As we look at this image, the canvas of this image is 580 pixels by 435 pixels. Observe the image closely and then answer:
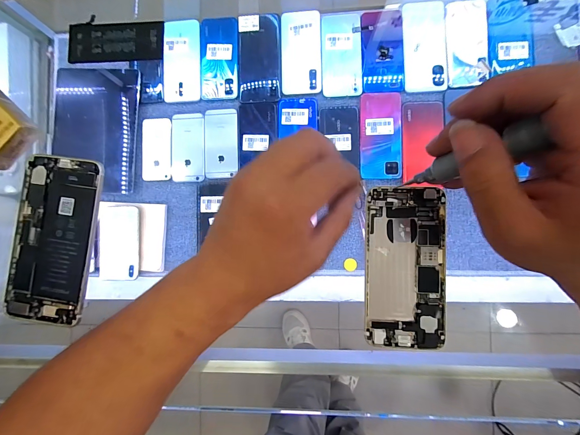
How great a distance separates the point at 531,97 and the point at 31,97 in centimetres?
79.1

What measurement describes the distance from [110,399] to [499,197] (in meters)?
0.275

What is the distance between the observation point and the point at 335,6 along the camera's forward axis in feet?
1.728

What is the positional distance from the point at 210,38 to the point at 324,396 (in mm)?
1033

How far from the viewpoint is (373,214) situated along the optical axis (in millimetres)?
242

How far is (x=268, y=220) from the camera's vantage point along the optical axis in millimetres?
160

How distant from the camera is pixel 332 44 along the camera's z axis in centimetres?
51.9

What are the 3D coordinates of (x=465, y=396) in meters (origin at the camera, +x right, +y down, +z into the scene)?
(0.681, 0.693, 1.064)

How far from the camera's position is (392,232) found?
0.791 feet

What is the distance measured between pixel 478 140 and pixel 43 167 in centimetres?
36.2

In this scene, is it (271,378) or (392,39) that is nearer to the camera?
(392,39)

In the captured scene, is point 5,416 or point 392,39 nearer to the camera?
point 5,416

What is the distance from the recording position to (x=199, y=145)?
53.8 centimetres

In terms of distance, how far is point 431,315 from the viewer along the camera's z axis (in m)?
0.232

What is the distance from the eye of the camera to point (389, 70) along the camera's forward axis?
0.504m

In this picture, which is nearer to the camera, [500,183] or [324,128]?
[500,183]

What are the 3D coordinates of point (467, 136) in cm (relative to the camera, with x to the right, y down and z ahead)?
(9.6, -4.4, 14.9)

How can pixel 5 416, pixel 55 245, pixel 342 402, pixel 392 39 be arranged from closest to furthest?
1. pixel 5 416
2. pixel 55 245
3. pixel 392 39
4. pixel 342 402

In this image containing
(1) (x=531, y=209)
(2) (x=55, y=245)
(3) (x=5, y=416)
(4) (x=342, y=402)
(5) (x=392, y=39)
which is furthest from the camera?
(4) (x=342, y=402)

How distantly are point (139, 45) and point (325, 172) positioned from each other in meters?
0.233

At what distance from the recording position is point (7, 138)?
9.92 inches

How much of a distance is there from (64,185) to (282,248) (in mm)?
231

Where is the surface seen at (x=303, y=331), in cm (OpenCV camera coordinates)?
(5.2, 45.0, 108.1)
